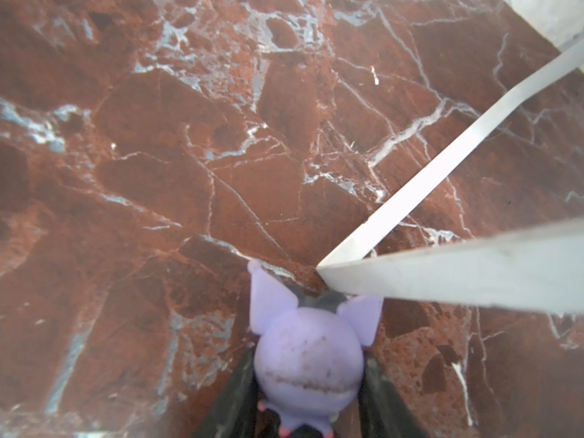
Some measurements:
Who's farther from the camera here, pixel x=572, y=34 or the lilac toy at x=305, y=333?

I'd go with pixel x=572, y=34.

Who's farther from the camera here, pixel x=506, y=175 or pixel x=381, y=314?

I'd go with pixel x=506, y=175.

Who's farther from the camera here, pixel x=533, y=192 or pixel x=33, y=177?

I'd go with pixel x=533, y=192.

Who's farther from the camera here, pixel x=284, y=332 or pixel x=430, y=400?

I'd go with pixel x=430, y=400.

Not the pixel distance, the real one: how far is pixel x=506, y=175 from the lilac toy at x=305, y=333, in cm?

My estimate is 17.2cm.

Find the real distance, not the image one, between pixel x=572, y=34 and pixel x=33, y=177. I need it in cm.

I'd say 40.2cm.

